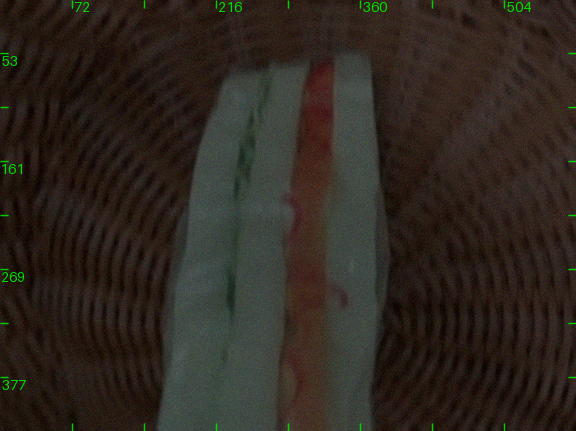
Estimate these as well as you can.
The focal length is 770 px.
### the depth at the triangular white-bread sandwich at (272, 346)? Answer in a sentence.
The estimated depth of the triangular white-bread sandwich at (272, 346) from the camera is 17 cm.

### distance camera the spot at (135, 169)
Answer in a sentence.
Looking through the camera, the spot at (135, 169) is about 27 cm away.

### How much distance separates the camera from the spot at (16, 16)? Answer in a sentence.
From the lens, the spot at (16, 16) is about 23 cm away.

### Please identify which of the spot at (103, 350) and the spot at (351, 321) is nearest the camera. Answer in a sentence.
From the camera's viewpoint, the closer of the spot at (103, 350) and the spot at (351, 321) is the spot at (351, 321).

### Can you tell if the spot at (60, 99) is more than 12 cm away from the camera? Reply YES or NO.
YES

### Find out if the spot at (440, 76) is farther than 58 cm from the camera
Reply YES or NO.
NO

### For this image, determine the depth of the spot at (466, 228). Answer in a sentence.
The spot at (466, 228) sits 25 cm from the camera.

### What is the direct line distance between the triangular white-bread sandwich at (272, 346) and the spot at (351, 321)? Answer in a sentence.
The direct distance between the triangular white-bread sandwich at (272, 346) and the spot at (351, 321) works out to 2 cm.

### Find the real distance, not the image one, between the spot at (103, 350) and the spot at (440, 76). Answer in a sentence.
The spot at (103, 350) and the spot at (440, 76) sit about 15 cm from each other.

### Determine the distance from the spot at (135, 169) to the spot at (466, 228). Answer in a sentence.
The spot at (466, 228) lies at a distance from the spot at (135, 169) of about 11 cm.

